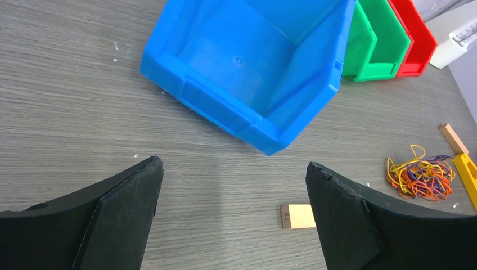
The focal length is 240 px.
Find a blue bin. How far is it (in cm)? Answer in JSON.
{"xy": [244, 56], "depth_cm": 32.4}
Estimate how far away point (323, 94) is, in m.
0.205
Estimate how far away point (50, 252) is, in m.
0.061
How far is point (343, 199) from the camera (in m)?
0.095
